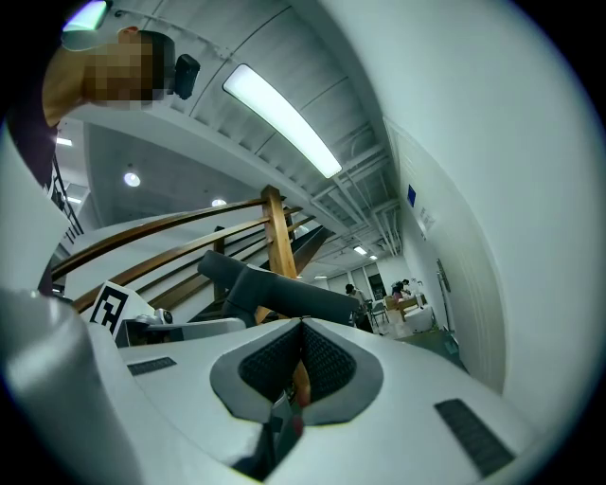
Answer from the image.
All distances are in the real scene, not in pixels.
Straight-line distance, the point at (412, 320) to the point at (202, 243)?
415.5 cm
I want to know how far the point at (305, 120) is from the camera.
84.7 cm
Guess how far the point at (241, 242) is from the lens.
265.4 cm
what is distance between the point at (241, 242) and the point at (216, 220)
64.9 cm
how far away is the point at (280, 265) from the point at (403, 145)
133.5 cm
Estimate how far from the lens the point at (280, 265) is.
113.9 cm
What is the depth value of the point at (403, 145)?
79.1 cm
